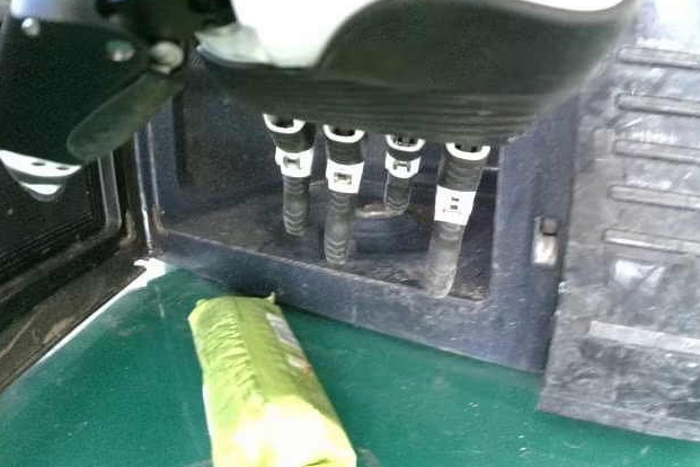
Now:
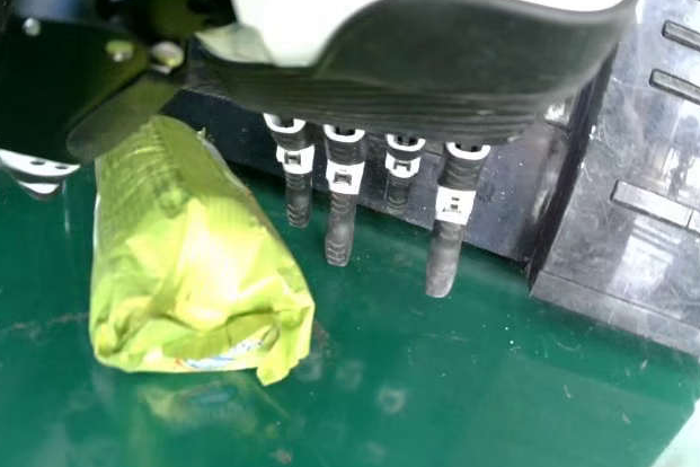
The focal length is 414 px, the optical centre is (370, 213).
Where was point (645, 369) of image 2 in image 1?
[645, 454]
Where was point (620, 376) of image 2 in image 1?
[617, 465]
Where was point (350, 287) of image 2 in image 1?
[395, 419]
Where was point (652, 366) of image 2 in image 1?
[651, 451]
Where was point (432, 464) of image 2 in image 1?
out of view
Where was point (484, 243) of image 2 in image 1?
[506, 362]
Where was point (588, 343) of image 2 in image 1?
[593, 439]
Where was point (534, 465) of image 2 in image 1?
out of view
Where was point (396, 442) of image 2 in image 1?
out of view
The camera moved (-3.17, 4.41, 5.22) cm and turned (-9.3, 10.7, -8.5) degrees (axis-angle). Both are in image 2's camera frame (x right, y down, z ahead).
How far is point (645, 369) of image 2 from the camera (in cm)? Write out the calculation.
Same point in image 1: (645, 454)
Lens distortion: too large to triangulate
Estimated depth: about 15.0 cm
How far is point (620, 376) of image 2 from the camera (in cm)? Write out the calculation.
Same point in image 1: (617, 465)
Lens distortion: too large to triangulate
Estimated depth: about 14.3 cm
